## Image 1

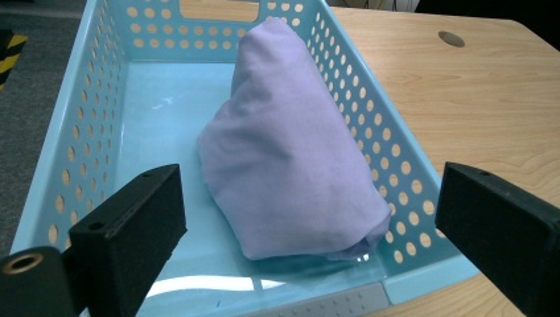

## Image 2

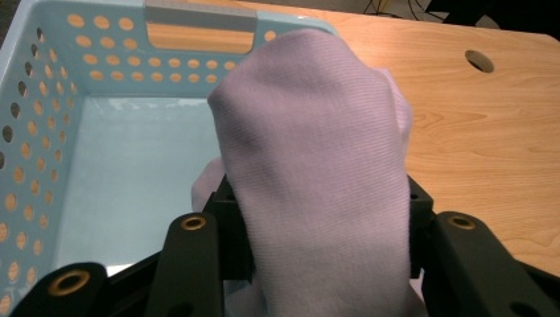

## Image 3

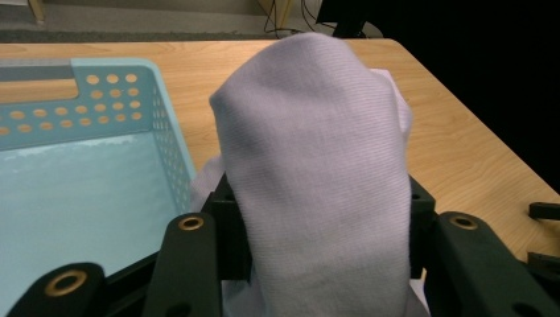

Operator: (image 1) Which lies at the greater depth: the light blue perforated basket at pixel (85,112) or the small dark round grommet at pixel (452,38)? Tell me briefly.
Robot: the small dark round grommet
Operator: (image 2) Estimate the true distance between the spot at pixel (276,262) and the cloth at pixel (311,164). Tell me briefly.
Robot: roughly 22 mm
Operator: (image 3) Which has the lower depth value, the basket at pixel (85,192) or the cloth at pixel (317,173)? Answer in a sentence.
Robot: That's the cloth.
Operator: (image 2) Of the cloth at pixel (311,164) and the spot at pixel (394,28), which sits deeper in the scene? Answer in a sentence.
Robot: The spot at pixel (394,28), it's more distant.
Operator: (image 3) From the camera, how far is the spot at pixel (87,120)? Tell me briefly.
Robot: Maybe 270 mm.
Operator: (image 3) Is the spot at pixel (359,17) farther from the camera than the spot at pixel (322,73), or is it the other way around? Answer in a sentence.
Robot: It would be the spot at pixel (359,17).
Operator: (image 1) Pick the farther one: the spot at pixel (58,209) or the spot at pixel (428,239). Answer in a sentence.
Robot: The spot at pixel (428,239) lies farther out.
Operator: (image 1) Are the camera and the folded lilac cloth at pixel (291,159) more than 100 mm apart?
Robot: Yes
